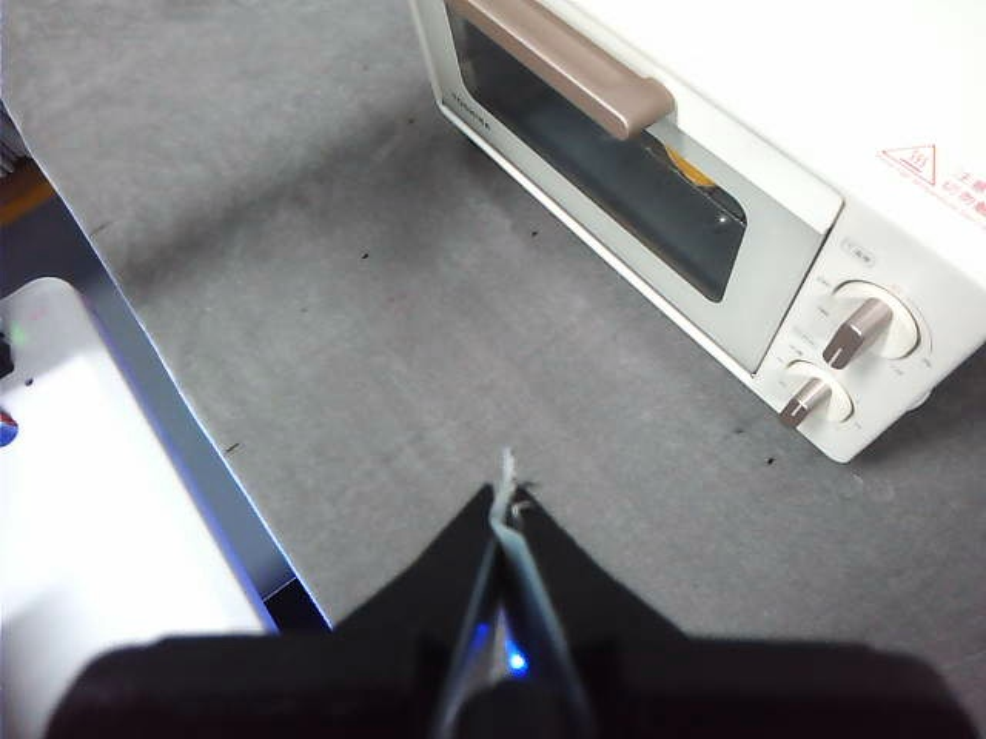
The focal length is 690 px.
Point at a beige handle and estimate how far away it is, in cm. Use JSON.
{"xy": [624, 100], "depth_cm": 27.8}
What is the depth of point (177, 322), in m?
0.48
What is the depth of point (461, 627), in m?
0.08
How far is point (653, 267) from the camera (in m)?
0.40
